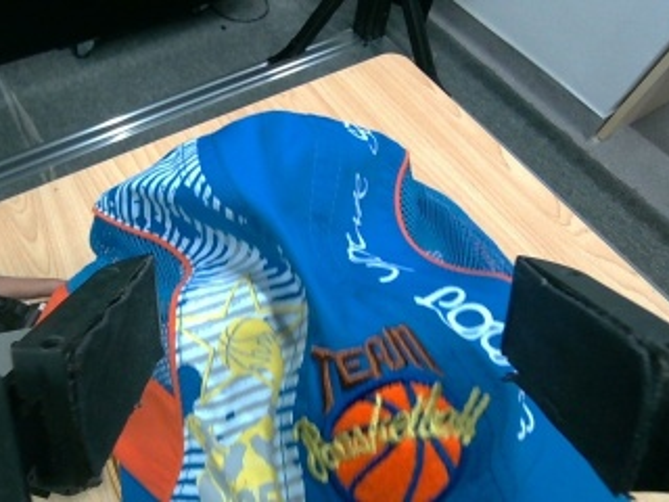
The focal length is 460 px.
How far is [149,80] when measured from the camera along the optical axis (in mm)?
1390

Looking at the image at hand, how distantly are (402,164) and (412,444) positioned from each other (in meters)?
0.111

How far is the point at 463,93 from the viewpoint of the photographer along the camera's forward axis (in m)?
1.523

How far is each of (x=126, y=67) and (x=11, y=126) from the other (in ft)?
1.290

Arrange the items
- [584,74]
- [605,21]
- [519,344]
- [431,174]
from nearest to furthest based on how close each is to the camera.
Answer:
[519,344] → [431,174] → [605,21] → [584,74]

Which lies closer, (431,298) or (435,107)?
(431,298)

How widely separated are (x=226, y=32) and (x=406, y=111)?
1.267 metres

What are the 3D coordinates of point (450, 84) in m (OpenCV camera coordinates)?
(0.379, -0.549, 1.538)

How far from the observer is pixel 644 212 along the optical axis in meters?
1.347

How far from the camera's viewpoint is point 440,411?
0.103m

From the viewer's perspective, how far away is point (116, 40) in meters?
1.461

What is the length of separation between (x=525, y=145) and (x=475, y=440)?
1473 millimetres

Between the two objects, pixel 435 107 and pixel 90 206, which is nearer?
pixel 90 206

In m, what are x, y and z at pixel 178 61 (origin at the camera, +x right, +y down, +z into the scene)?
(-0.514, -0.624, 1.451)

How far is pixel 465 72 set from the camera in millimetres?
1575

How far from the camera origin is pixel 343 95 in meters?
0.540

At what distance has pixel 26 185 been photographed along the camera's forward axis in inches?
45.74
